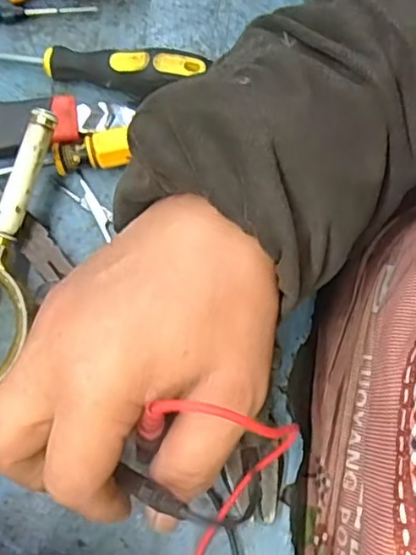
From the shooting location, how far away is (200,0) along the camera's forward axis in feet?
1.267

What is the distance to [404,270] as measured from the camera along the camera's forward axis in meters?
0.253

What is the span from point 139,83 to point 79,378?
0.198 metres

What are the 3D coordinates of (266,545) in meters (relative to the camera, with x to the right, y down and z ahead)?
(0.029, 0.131, 0.304)

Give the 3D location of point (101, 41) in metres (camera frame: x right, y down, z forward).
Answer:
(-0.066, -0.147, 0.380)

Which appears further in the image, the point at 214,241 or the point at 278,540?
the point at 278,540

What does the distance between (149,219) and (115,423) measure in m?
0.082

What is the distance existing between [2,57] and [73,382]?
243 mm

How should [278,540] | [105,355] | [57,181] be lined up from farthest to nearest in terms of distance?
[57,181] > [278,540] > [105,355]

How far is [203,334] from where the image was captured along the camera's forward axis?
22.5 centimetres

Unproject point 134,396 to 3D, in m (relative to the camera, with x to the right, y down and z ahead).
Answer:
(-0.026, 0.041, 0.219)

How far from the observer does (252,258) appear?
0.237 meters

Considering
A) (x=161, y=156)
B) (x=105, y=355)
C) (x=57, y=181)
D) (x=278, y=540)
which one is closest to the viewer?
(x=105, y=355)

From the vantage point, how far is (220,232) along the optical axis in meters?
0.238

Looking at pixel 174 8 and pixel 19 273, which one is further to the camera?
pixel 174 8

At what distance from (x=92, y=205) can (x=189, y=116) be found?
0.129 meters

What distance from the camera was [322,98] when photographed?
24.9 centimetres

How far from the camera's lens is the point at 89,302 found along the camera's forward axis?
229 millimetres

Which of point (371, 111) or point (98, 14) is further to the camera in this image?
point (98, 14)

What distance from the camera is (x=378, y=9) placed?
26.4 centimetres

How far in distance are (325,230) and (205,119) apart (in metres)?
0.064

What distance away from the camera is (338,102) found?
25.3 cm

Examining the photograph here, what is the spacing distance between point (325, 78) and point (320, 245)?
0.235 ft
